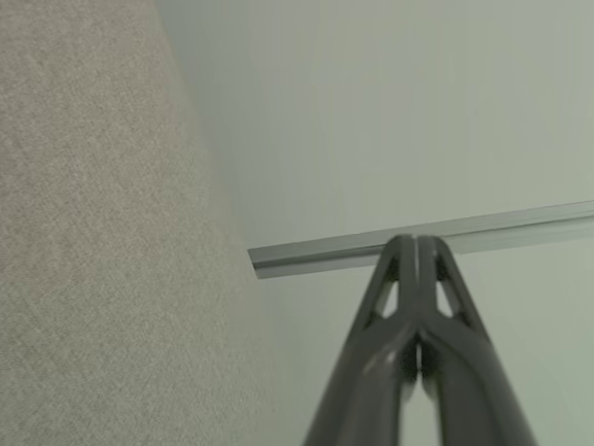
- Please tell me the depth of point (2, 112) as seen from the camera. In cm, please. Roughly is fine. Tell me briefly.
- Somewhere near 23 centimetres.
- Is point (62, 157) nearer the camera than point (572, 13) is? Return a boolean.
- true
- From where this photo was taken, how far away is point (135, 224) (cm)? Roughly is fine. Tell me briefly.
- Somewhere near 31 centimetres.
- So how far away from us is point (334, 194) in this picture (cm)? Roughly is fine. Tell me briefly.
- Roughly 77 centimetres from the viewpoint.
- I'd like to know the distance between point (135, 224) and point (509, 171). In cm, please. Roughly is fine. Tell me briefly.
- Around 57 centimetres, point to point.
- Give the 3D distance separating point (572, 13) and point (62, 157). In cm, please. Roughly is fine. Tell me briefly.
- Close to 59 centimetres.
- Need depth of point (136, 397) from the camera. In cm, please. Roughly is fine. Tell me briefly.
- 28 centimetres from the camera.
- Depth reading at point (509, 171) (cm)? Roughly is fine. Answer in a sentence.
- Its depth is about 70 centimetres.
